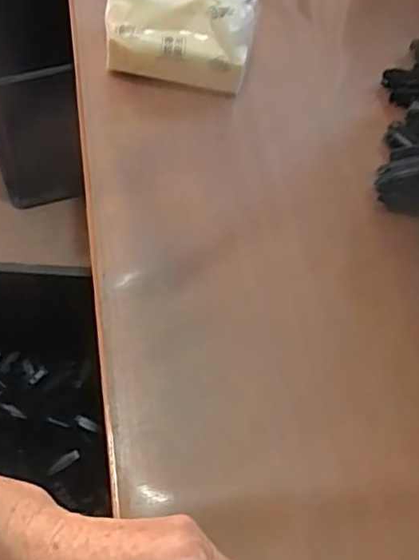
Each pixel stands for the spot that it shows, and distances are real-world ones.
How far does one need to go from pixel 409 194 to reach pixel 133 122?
0.865 ft

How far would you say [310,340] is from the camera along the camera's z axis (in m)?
0.480

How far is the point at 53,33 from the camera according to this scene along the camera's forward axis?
1396 millimetres

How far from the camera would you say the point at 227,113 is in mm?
636

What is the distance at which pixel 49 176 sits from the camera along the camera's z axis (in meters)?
1.307

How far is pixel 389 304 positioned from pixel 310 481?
0.173m

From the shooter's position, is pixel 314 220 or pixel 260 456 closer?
pixel 260 456

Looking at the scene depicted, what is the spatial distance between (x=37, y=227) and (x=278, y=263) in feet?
3.049

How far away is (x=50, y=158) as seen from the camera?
1.282 meters

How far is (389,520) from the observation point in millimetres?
399

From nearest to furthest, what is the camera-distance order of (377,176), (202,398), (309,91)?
(202,398) < (377,176) < (309,91)

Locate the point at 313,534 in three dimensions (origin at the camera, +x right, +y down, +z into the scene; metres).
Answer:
(0.068, 0.167, 0.385)

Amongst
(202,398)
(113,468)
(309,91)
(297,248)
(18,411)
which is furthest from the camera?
(18,411)

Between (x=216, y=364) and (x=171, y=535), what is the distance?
0.202 metres

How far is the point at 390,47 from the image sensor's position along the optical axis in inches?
27.91

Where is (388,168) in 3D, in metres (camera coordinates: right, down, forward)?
(0.159, -0.096, 0.583)

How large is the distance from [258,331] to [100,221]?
0.164 m

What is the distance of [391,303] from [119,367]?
0.231 meters

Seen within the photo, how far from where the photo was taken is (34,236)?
1322 millimetres

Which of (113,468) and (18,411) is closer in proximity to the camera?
(113,468)

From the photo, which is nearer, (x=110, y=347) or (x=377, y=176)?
(x=110, y=347)

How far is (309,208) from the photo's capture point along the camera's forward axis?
563mm

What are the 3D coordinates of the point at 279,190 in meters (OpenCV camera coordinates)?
(0.062, -0.078, 0.576)
